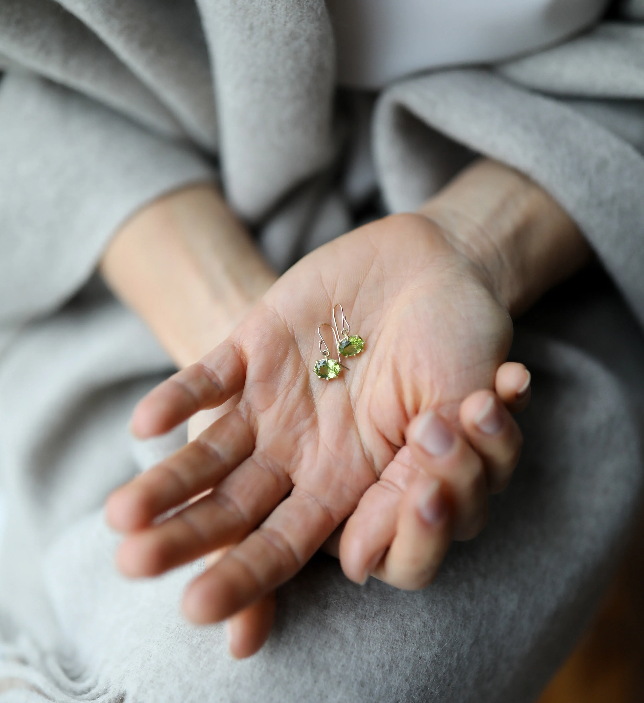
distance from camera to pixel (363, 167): 15.2 in
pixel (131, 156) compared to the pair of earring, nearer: The pair of earring
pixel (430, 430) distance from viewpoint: 9.5 in
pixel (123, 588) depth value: 11.9 in
